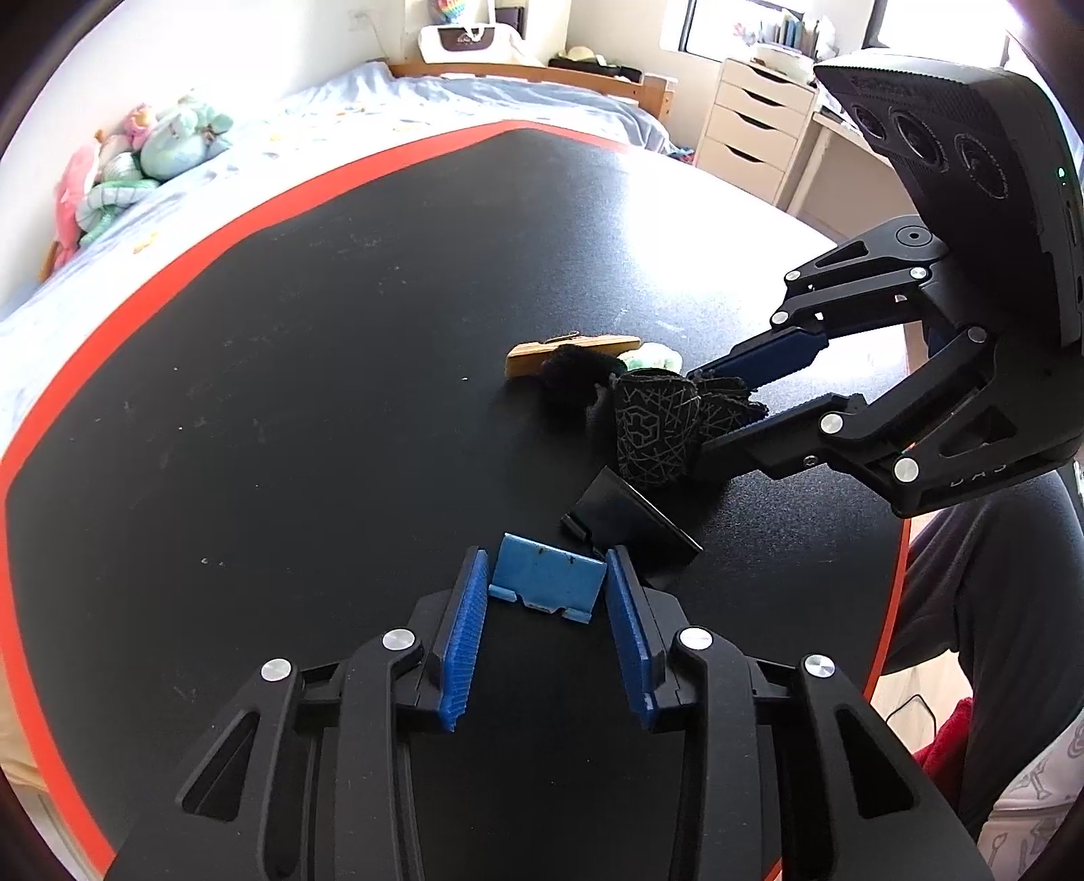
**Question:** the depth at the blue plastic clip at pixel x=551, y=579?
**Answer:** approx. 4.6 inches

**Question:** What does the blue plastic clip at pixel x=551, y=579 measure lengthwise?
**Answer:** approx. 1.2 inches

